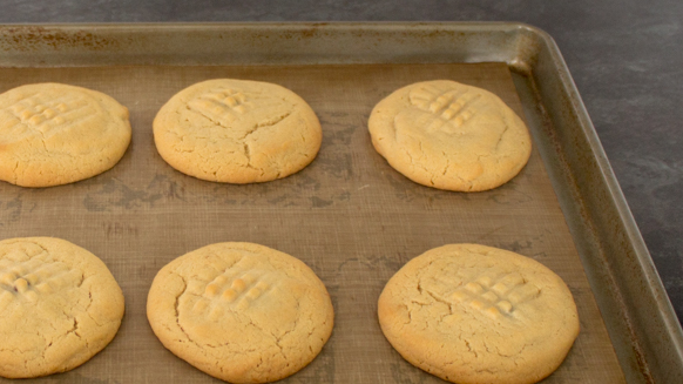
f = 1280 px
For the log: distance between the cookie at pixel column 478, row 316 and the baking tray at pixel column 154, row 230? Tell me briefly.

Around 15 centimeters, point to point.

